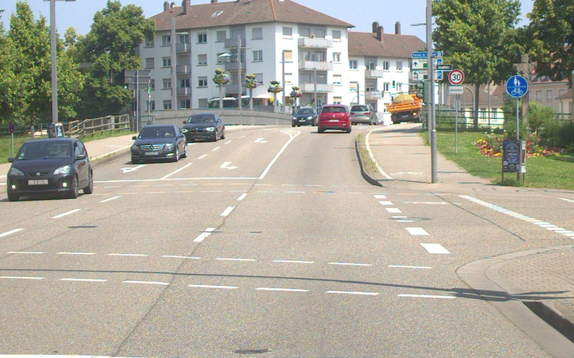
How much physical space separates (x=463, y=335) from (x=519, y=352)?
838mm

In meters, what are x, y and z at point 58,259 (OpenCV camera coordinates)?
(-2.69, 0.95, 17.16)

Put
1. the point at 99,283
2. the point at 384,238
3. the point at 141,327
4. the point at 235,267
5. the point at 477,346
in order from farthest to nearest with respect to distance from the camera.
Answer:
1. the point at 384,238
2. the point at 235,267
3. the point at 99,283
4. the point at 141,327
5. the point at 477,346

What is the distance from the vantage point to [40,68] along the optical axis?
6471 centimetres

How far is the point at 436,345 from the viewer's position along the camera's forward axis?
10438mm

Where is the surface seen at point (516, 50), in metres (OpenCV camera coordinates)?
(11.68, -6.50, 73.48)

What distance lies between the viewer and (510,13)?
7322cm

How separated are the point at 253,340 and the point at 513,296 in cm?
402

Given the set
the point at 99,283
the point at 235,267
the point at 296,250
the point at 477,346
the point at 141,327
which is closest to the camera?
the point at 477,346

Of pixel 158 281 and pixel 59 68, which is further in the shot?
pixel 59 68

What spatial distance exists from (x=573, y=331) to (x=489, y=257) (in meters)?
7.03

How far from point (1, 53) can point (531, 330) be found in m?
53.9

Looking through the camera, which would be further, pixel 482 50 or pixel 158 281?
pixel 482 50

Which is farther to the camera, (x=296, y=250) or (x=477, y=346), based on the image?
(x=296, y=250)

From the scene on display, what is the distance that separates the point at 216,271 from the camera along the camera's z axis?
51.5 ft

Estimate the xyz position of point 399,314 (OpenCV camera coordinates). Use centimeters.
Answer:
(95, 114, 1221)

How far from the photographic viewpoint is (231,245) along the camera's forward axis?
19.7 metres

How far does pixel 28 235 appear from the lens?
21239mm

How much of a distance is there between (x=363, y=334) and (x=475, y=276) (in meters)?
4.99

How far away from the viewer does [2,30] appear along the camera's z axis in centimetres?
6201

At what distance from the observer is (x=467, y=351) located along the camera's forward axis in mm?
10287

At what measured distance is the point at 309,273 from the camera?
15.7 metres

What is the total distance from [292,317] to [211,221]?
12.6m
